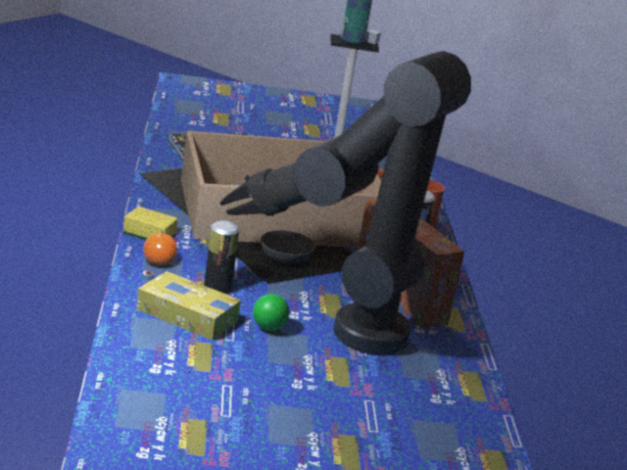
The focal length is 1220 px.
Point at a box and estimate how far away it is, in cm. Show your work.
Pixel: (188, 305)
Edge pixels: (141, 287), (234, 323)
Apparent size = sqrt((234 - 141)**2 + (323 - 287)**2) = 100 px
Physical size ~ 17.9 cm
Distance = focal length * physical size / apparent size = 1220 * 17.9 / 100 = 218.4 cm
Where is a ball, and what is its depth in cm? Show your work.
Pixel: (271, 312)
Edge pixels: (258, 299), (283, 324)
Apparent size = sqrt((283 - 258)**2 + (324 - 299)**2) = 35 px
Physical size ~ 6.3 cm
Distance = focal length * physical size / apparent size = 1220 * 6.3 / 35 = 219.6 cm
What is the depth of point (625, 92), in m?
5.150
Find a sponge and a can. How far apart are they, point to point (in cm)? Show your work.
Sponge: pixel (148, 223), depth ~ 244.5 cm
Can: pixel (221, 257), depth ~ 226.1 cm
Difference across the image ~ 17.3 cm
Depth difference = 244.5 - 226.1 = 18.4 cm
Straight-line distance = sqrt(difference across the image**2 + depth difference**2) = sqrt(17.3**2 + 18.4**2) = 25.3 cm
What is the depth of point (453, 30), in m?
5.541
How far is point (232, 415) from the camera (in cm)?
194.3
